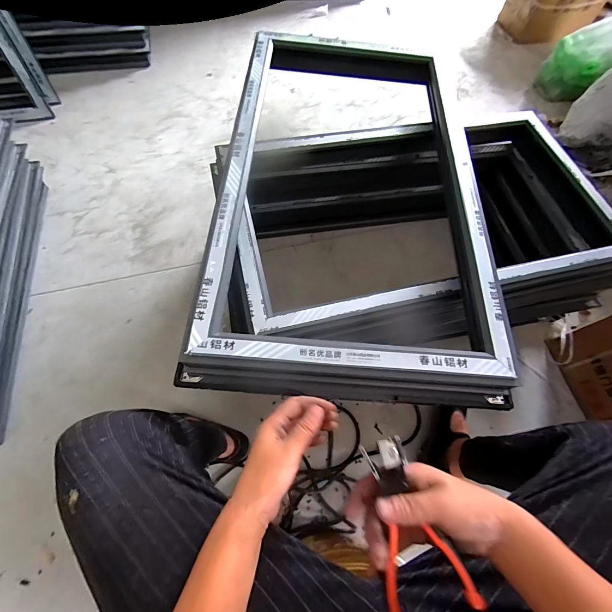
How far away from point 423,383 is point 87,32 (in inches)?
71.24

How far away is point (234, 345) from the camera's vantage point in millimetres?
454

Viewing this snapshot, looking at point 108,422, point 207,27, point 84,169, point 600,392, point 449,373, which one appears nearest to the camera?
point 108,422

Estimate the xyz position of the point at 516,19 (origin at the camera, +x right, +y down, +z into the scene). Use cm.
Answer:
(112.1, -152.5, 166.5)

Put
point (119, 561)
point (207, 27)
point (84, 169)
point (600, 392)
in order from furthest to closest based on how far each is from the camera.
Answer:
point (207, 27)
point (84, 169)
point (600, 392)
point (119, 561)

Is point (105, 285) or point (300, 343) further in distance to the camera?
point (105, 285)

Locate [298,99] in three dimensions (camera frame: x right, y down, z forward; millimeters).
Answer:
(-36, -929, 1405)

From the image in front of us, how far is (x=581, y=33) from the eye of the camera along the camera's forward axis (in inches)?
54.18

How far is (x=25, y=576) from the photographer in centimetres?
69.1

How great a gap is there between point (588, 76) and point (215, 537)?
199.8 centimetres

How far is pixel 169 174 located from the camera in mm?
1199

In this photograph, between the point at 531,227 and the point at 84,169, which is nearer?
the point at 531,227

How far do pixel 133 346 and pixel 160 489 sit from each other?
2.271ft

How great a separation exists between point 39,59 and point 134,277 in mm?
1035

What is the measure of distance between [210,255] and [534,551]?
521 millimetres

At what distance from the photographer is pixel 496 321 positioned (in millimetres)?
493

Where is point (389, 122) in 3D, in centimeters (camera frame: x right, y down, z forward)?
(38.5, -85.0, 144.7)

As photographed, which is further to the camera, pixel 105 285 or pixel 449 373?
pixel 105 285

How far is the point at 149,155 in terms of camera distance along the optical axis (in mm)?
1244

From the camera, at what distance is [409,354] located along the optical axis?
18.16 inches

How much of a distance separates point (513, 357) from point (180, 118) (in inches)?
60.45

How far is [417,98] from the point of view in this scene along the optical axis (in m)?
1.437

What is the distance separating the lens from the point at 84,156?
1233mm
